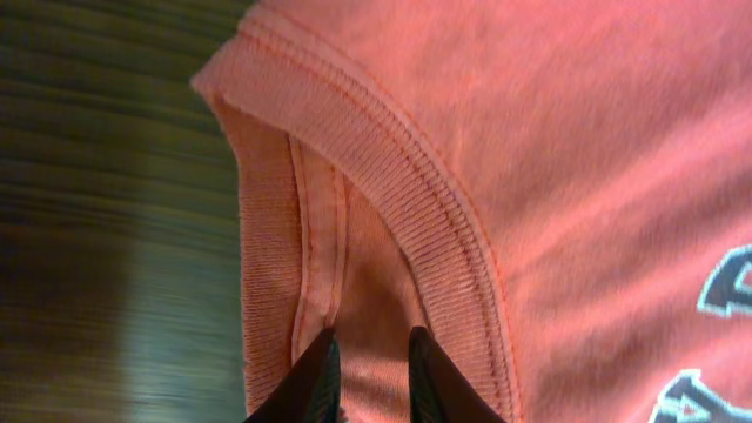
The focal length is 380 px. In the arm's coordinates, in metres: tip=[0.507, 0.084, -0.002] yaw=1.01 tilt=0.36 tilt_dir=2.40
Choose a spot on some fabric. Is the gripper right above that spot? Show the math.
Fabric: pixel (491, 147)
Spot straight below the gripper: (372, 342)
Gap right in the image ~ 0.031 m
Gap up in the image ~ 0.050 m
Image right, in the arm's axes = (cos(yaw), sin(yaw)) = (cos(1.01), sin(1.01)) = (0.532, 0.847)
Image up, in the arm's axes = (-sin(yaw), cos(yaw)) = (-0.847, 0.532)
Move = gap right * image right + gap up * image up = 0.031 * (0.532, 0.847) + 0.050 * (-0.847, 0.532) = (-0.026, 0.053) m
Target = tip + move = (0.507, 0.084) + (-0.026, 0.053) = (0.481, 0.137) m
Length of the move = sqrt((-0.026)**2 + 0.053**2) = 0.059 m
Lined up (within 0.02 m)? 0.059 >= 0.02, so no
